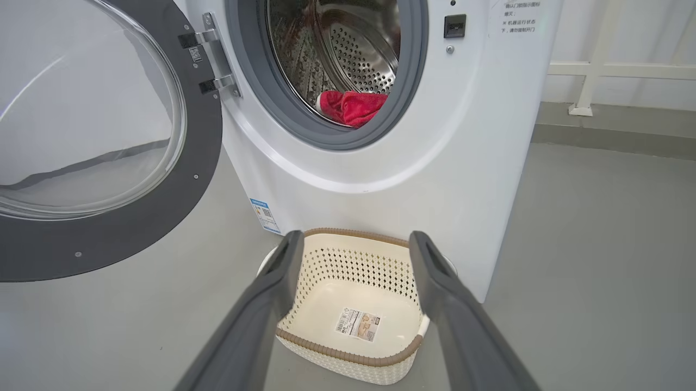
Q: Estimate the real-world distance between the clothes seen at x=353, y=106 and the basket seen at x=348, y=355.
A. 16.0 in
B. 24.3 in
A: A
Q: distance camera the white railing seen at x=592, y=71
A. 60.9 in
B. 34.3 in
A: B
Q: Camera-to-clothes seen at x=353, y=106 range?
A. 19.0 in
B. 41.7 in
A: A
